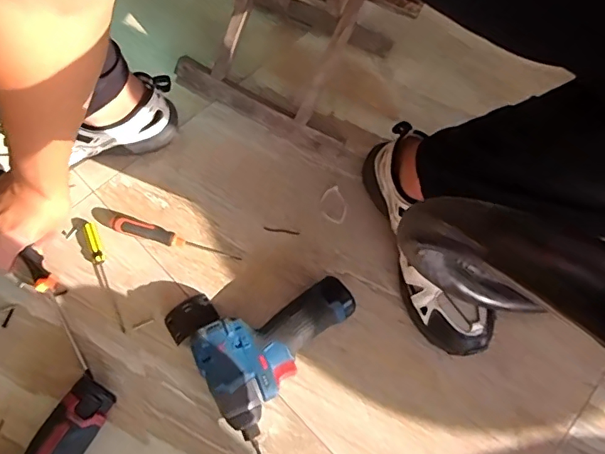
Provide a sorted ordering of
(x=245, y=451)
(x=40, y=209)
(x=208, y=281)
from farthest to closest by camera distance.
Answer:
(x=208, y=281) → (x=245, y=451) → (x=40, y=209)

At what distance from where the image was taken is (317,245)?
0.664m

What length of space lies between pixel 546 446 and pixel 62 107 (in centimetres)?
62.6

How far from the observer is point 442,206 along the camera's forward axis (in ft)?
0.949

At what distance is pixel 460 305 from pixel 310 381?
19.3 cm

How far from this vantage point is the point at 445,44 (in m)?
0.842

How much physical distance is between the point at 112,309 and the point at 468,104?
614mm

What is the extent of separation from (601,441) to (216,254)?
49.8cm

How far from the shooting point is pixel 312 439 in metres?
0.579

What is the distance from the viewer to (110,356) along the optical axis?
567 mm

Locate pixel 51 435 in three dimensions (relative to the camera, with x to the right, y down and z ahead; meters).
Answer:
(-0.251, 0.207, 0.491)

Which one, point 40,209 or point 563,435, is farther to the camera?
point 563,435

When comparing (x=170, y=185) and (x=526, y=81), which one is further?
(x=526, y=81)

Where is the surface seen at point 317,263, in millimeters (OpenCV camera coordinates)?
(17, 45, 654)

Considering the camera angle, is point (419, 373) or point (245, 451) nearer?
point (245, 451)

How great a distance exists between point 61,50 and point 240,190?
0.385 m

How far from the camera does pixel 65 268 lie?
594 mm

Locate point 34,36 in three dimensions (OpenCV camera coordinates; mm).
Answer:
(-167, -119, 285)

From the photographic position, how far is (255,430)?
53.6cm

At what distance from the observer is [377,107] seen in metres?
0.761

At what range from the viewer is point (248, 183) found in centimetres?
68.5

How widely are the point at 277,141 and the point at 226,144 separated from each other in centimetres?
7.4

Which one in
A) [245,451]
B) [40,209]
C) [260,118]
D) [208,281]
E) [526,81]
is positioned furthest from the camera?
[526,81]
